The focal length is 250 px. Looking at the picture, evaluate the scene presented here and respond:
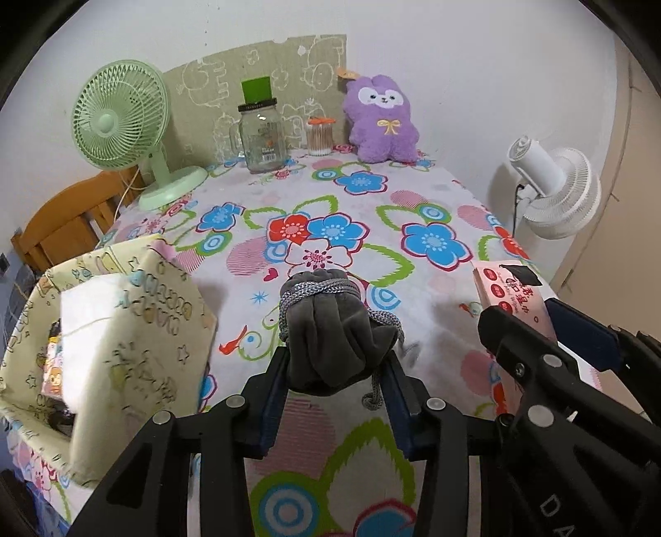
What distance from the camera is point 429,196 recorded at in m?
0.340

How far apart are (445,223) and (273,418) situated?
0.295m

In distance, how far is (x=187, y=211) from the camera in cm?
36.7

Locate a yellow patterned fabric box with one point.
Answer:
(116, 339)

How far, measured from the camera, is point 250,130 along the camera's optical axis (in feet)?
1.225

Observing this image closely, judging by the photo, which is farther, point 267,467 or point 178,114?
point 178,114

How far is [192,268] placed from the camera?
0.260m

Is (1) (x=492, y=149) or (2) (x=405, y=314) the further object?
(1) (x=492, y=149)

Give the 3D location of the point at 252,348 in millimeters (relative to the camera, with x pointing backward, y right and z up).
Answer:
(-190, -63, -47)

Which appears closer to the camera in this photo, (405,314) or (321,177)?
(405,314)

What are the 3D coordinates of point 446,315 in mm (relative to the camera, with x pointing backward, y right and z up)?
(-199, 96, -23)

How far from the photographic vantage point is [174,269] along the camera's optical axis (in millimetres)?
145

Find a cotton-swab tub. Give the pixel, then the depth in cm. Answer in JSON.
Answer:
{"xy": [319, 136], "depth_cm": 45.3}

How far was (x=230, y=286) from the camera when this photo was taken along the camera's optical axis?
0.237m

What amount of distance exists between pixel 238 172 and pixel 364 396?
486 mm

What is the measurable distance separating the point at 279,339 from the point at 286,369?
0.304ft

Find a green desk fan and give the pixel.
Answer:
(124, 124)

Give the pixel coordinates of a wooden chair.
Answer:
(70, 219)

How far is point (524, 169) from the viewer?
1.458 ft

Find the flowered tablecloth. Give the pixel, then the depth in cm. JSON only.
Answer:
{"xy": [289, 198], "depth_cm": 35.1}

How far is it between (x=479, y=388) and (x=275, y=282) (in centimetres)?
19.8

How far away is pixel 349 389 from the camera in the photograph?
0.536 feet

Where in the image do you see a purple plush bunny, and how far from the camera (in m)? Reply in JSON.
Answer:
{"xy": [382, 120], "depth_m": 0.393}
